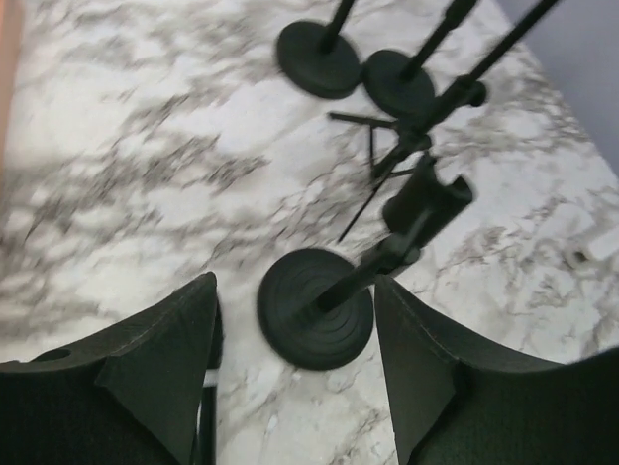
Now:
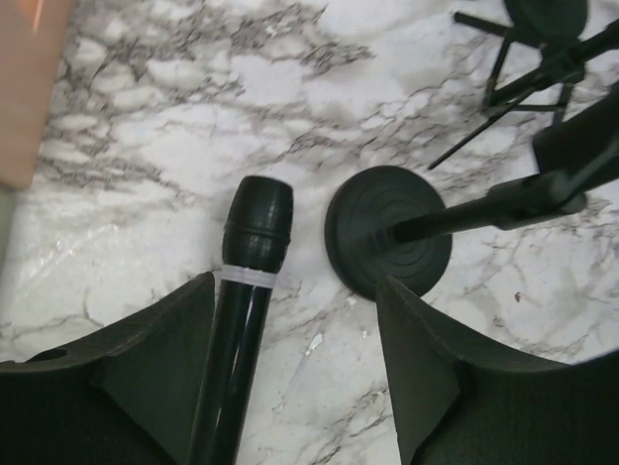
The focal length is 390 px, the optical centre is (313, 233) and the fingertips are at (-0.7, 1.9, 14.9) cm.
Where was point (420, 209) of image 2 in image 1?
[336, 278]
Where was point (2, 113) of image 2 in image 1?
out of view
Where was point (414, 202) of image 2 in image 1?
[330, 274]
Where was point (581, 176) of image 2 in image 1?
[414, 232]
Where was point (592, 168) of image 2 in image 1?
[417, 226]
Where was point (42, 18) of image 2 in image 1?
out of view
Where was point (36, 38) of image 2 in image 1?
out of view
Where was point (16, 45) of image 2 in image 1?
out of view
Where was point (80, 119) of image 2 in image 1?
[17, 278]
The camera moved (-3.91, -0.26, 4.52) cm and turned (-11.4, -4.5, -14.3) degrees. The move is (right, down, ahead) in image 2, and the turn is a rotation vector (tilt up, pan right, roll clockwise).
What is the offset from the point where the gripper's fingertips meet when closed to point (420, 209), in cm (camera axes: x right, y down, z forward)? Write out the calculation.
Same point in image 1: (336, 278)
Lens distortion: small
With the camera's turn undone = (336, 278) rotated by (11.4, 4.5, 14.3) degrees = (364, 209)
Disparity in x = 364 − 420 = -56 px
Pixels from centre = 364 − 313 = 51 px
Depth = (focal length × move right − pixels from centre × move ahead) / disparity = (390 × (-3.91) − 51 × 4.52) / (-56) = (-1524.9 − 230.52) / (-56) = -1755.42 / (-56) = 31.3 cm
Right of the camera = (x − centre x) × depth / focal length = (420 − 313) × 31.3 / 390 = 8.6 cm
Down from the camera = (y − centre y) × depth / focal length = (209 − 233) × 31.3 / 390 = -1.9 cm
Offset = (right, down, depth) − fingertips = (8.6, -1.9, 31.3) − (-0.7, 1.9, 14.9) = (9.3, -3.8, 16.4) cm
Between the fingers? no
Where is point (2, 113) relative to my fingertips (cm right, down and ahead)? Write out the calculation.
Same point in image 1: out of view, so can't triangulate
Depth by eye ≈ 19.2 cm
Right of the camera ≈ -15.5 cm
Down from the camera ≈ -6.0 cm
Offset = (right, down, depth) − fingertips = (-15.5, -6.0, 19.2) − (-0.7, 1.9, 14.9) = (-14.8, -7.9, 4.3) cm
Between the fingers? no
